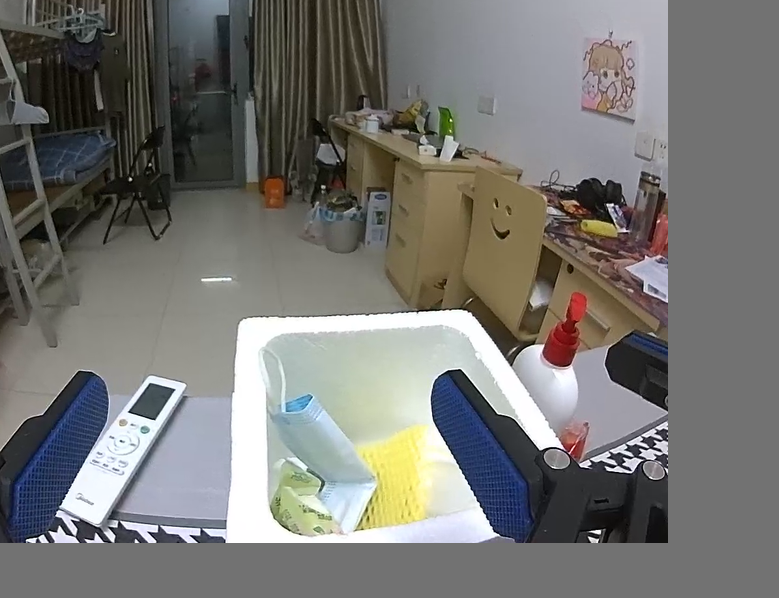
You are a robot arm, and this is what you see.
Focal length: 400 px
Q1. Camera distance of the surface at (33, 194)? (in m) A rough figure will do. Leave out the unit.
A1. 1.9

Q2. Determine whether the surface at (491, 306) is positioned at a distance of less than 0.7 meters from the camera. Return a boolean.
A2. false

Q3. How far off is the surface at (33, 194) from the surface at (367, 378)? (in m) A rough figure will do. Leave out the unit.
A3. 2.5

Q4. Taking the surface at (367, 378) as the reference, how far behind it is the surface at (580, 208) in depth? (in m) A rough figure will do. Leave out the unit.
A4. 0.9

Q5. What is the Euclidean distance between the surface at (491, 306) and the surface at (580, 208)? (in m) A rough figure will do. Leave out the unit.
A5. 0.5

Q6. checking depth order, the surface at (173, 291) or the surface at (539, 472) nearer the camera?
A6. surface at (539, 472)

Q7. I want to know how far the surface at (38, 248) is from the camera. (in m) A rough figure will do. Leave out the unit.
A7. 1.8

